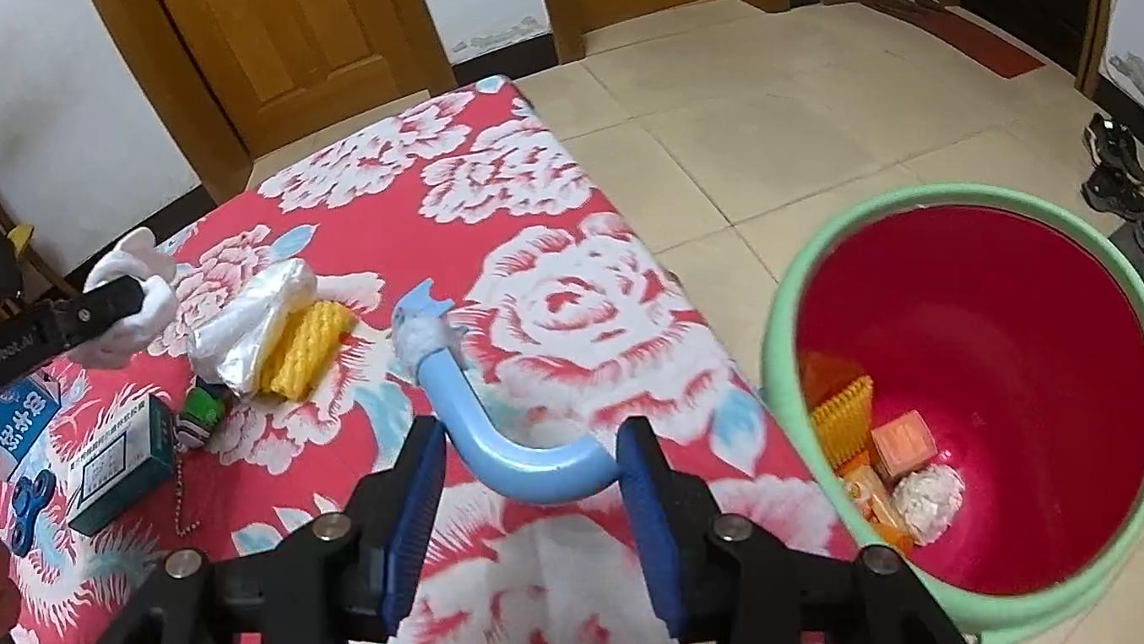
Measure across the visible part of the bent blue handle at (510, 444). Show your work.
Real size ~ 4.7 cm
Edge pixels: (426, 393), (593, 494)
Size in the image = sqrt((593 - 426)**2 + (494 - 393)**2) = 195 px
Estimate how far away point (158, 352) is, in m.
0.279
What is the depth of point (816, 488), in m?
0.136
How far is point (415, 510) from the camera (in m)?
0.087
